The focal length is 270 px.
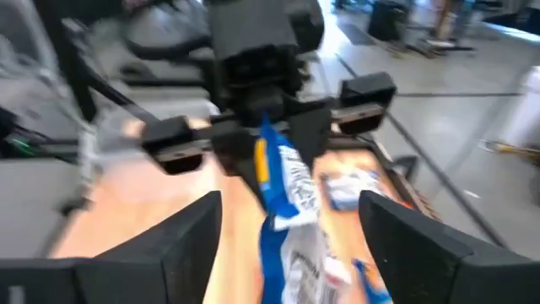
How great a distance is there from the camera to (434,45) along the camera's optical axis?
427.9 cm

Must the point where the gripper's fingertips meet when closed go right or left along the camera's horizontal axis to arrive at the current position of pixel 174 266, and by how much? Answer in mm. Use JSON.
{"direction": "left", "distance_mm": 32}

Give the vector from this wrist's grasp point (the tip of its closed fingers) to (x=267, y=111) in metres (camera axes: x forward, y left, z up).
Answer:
(0.083, 0.011, 0.048)

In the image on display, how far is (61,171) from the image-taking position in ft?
2.225

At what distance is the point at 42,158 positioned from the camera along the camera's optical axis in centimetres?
71.8

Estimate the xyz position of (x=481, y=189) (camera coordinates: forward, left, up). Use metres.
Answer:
(1.914, -1.506, -0.254)

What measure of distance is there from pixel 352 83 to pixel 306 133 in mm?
49

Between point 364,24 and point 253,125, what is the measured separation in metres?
6.086

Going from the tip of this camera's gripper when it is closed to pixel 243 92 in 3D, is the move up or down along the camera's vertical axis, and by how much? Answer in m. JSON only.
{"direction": "up", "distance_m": 0.062}

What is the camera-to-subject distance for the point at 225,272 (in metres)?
0.485

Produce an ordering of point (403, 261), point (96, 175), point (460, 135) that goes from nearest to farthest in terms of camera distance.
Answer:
point (403, 261) → point (96, 175) → point (460, 135)

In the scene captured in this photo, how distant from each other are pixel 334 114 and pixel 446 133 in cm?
278.4

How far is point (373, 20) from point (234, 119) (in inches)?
215.29

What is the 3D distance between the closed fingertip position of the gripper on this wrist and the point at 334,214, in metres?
0.519

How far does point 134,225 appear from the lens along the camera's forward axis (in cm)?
55.9

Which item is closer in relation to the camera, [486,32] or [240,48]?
[240,48]

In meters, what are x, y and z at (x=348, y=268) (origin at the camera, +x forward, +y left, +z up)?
(0.498, -0.146, -0.211)

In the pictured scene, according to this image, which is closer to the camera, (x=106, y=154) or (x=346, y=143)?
(x=106, y=154)

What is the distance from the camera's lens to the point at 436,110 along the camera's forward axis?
2.834 m

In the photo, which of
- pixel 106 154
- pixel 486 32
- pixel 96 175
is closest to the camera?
pixel 106 154

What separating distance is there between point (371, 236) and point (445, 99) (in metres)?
3.602

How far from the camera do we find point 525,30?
4735 mm

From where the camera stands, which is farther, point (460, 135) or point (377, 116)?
point (460, 135)

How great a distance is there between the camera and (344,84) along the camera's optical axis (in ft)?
0.641

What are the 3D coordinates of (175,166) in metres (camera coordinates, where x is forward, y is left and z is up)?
(0.217, 0.073, -0.010)

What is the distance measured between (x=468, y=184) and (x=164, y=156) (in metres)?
2.328

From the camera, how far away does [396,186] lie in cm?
66.2
